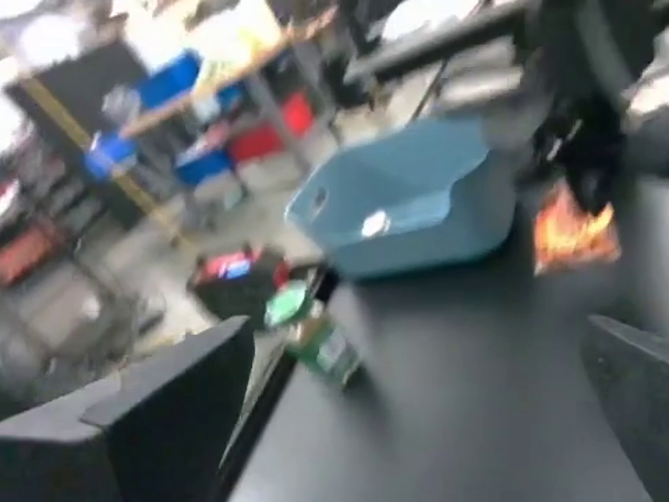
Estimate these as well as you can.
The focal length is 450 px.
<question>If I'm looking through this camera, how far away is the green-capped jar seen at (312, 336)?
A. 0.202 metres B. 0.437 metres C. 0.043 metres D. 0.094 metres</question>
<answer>B</answer>
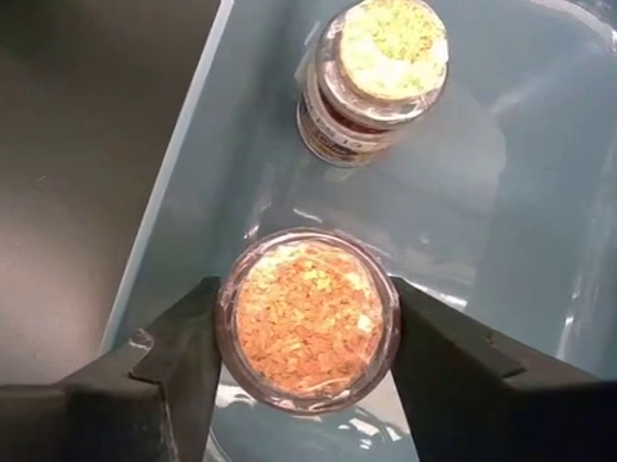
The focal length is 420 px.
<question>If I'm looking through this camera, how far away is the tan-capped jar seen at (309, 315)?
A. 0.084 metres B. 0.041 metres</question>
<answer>A</answer>
